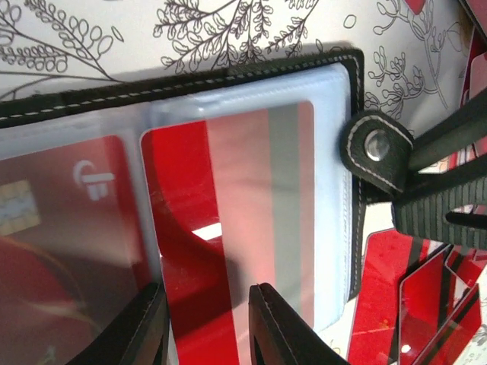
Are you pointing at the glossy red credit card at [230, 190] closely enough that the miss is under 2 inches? Yes
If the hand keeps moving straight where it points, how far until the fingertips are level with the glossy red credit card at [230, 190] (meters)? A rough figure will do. 0.01 meters
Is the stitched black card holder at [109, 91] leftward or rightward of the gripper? Left
